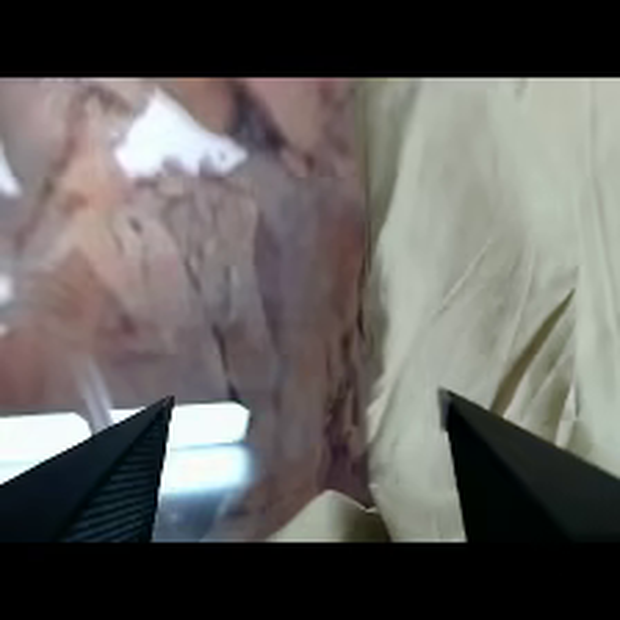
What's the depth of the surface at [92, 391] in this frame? 242 mm
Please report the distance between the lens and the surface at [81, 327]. 231 mm
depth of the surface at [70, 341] 231 mm
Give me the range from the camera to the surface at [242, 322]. 258 mm
